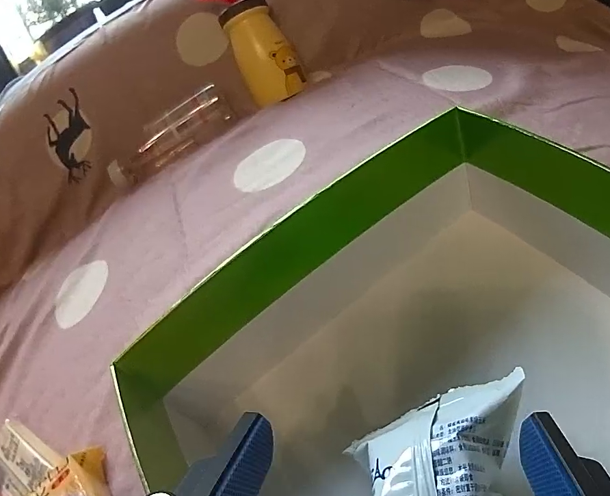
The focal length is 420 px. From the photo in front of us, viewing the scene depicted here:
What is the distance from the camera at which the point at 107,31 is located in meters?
0.46

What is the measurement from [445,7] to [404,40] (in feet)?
0.29

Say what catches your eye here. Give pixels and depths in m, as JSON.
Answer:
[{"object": "open green box", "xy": [607, 196], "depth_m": 0.138}, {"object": "yellow bottle", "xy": [265, 52], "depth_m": 0.447}, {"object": "single white packet", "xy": [443, 490], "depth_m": 0.097}]

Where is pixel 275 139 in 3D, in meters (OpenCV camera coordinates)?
(-0.031, -0.103, 0.392)

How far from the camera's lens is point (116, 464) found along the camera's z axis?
0.21m

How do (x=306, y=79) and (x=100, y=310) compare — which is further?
(x=306, y=79)

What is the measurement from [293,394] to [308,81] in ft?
1.26

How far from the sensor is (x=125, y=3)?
98.1 cm

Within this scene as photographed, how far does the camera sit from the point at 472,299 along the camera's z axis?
0.634 ft

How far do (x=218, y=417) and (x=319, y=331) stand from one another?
70mm

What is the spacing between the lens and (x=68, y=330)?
321mm

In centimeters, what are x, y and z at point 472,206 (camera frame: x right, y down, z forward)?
(9.4, -2.5, 22.7)

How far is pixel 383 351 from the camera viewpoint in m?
0.20

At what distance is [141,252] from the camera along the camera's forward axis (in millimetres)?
348

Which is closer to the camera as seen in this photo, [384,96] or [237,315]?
[237,315]

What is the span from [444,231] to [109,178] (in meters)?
0.42

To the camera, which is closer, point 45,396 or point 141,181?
point 45,396

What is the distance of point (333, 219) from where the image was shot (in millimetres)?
193
